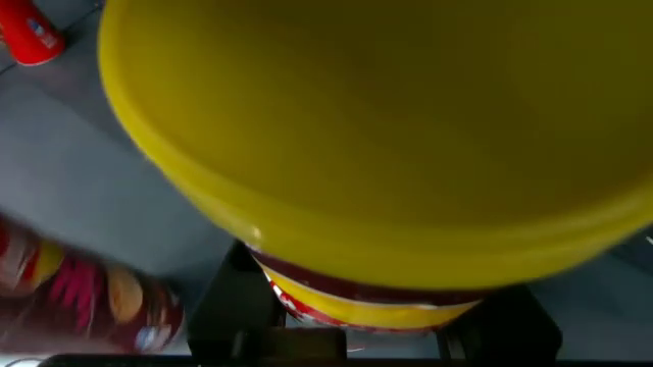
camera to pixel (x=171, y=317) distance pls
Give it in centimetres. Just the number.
26.2

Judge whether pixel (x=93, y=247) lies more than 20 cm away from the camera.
yep

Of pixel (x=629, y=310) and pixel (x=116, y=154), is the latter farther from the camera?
yep

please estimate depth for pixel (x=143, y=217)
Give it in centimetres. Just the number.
32.6

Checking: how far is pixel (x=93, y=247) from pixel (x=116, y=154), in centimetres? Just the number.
10.9

